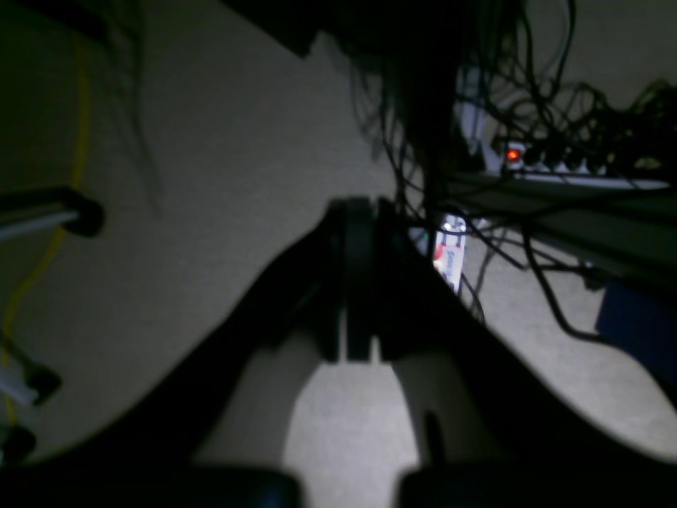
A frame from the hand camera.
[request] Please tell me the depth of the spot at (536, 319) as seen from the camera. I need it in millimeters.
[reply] about 484 mm
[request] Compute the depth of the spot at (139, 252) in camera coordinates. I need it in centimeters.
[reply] about 50.3 cm
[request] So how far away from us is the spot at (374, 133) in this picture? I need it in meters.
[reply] about 0.454 m
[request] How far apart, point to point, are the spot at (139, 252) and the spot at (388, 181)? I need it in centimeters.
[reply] about 32.8 cm
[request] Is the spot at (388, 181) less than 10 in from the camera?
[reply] no
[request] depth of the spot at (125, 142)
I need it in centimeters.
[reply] about 47.1 cm
